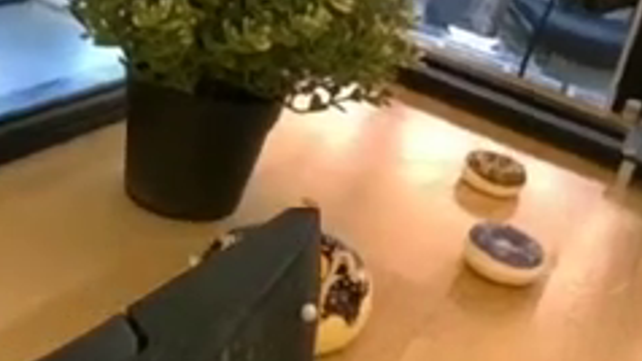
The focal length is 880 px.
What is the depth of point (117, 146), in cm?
53.4
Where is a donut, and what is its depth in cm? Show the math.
Location: (505, 254)
Endpoints: (467, 236), (542, 273)
Size in pixels = √((542 − 467)² + (273 − 236)²) = 84 px
Physical size ≈ 4.8 cm
Depth = focal length × physical size / size in pixels = 880 × 4.8 / 84 = 50.3 cm
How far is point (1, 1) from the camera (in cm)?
278.5
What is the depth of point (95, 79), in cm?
55.7
